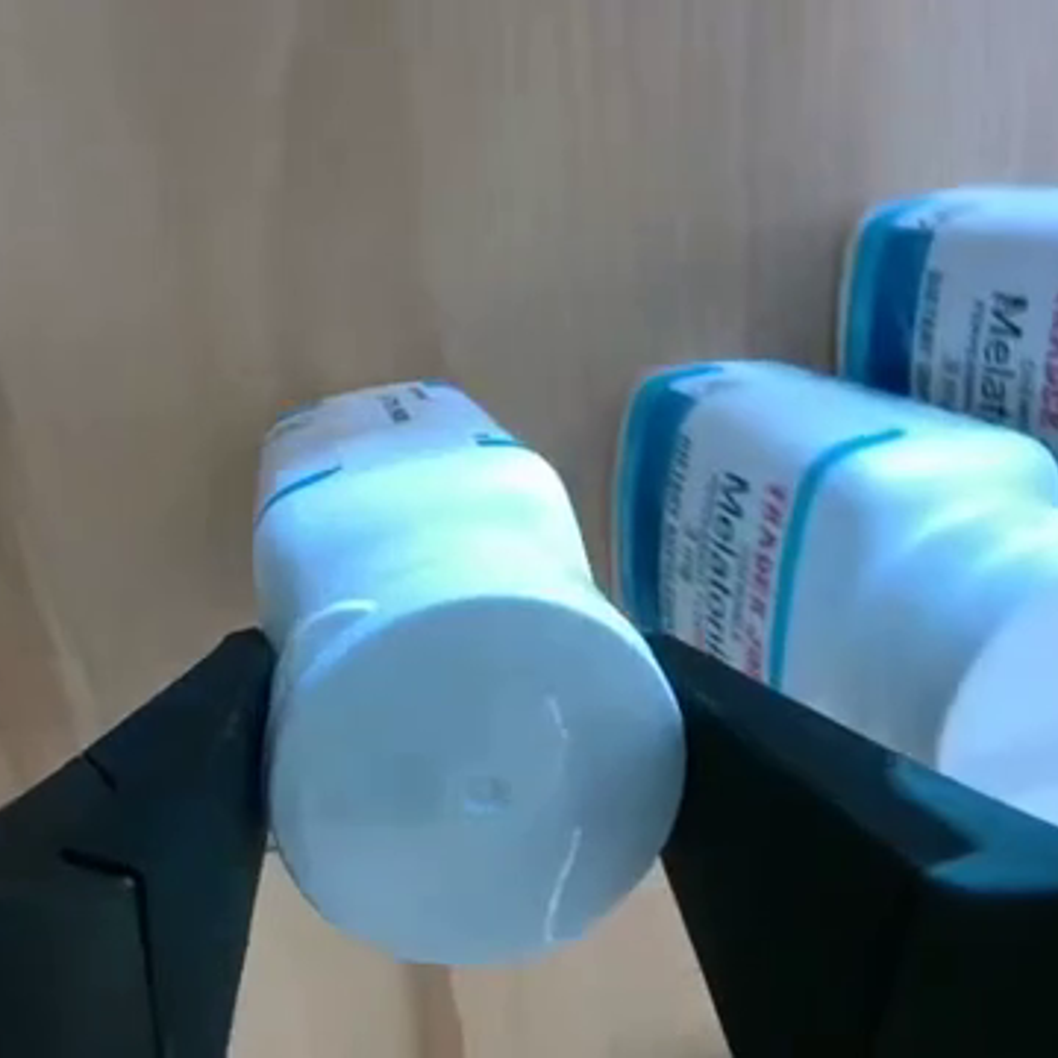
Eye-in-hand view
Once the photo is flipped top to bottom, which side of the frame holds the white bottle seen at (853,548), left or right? Right.
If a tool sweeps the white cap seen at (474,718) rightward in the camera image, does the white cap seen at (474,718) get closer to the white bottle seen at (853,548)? Yes.
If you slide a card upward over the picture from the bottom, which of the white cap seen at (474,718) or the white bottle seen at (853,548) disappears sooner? The white cap.
